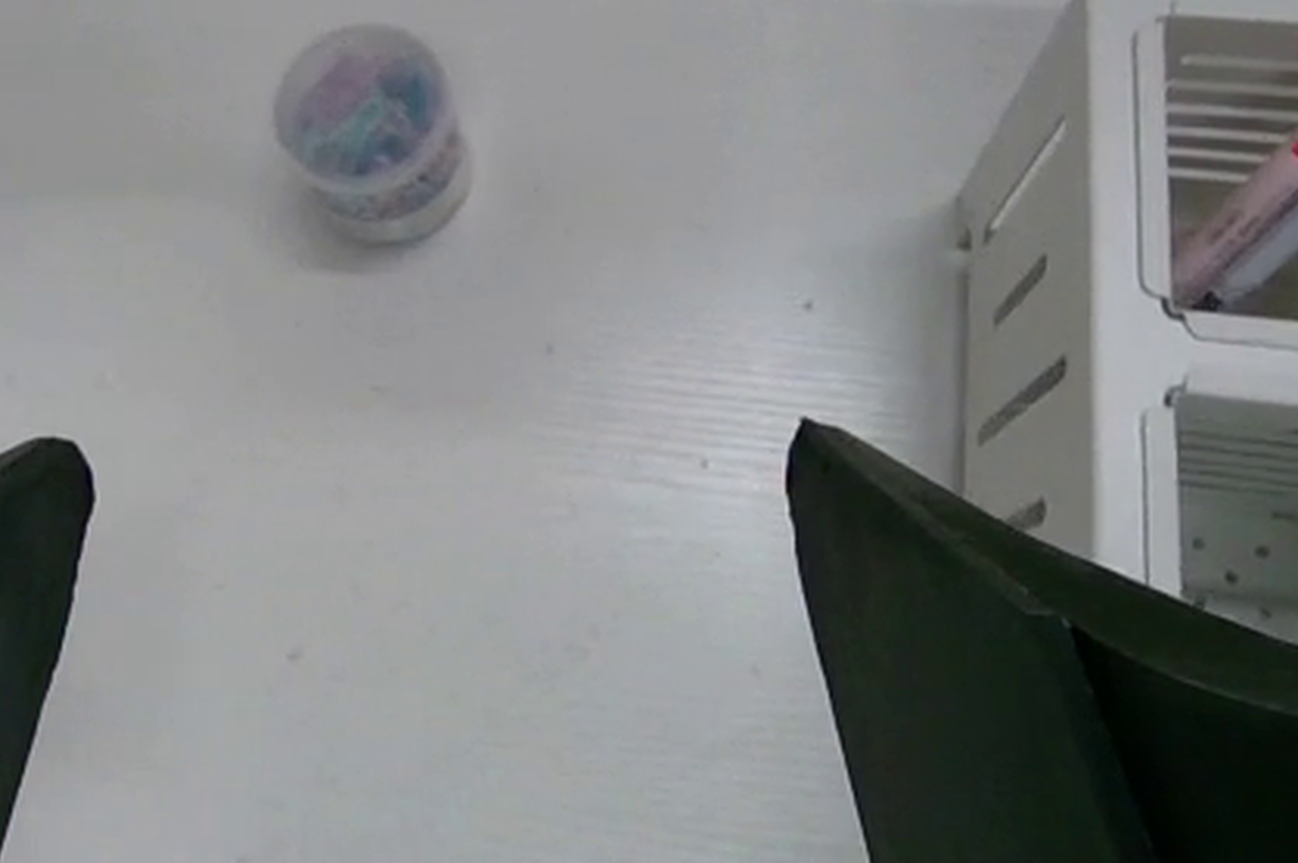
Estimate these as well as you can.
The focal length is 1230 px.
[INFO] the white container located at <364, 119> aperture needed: 2.2 in.
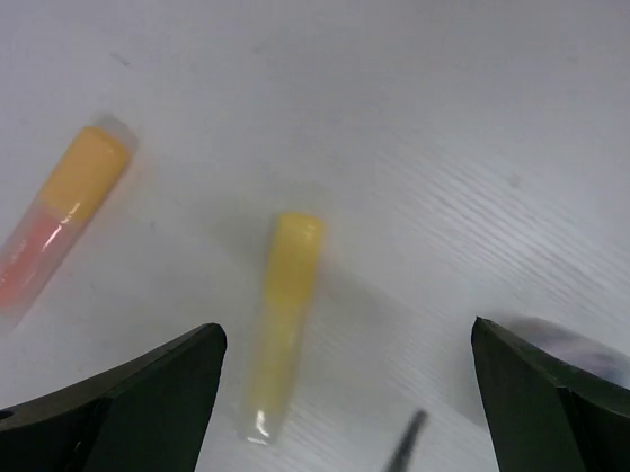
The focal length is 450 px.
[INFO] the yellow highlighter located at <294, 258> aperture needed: 0.9 in.
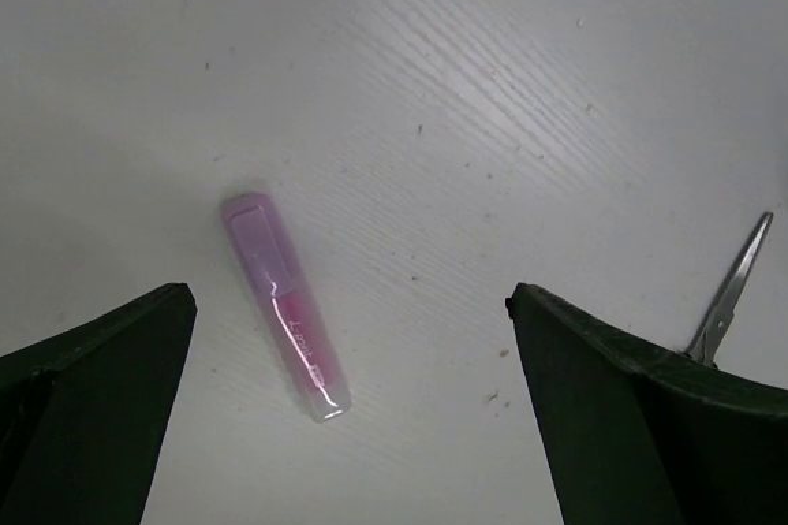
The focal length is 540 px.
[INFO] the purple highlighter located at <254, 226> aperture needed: 0.9 in.
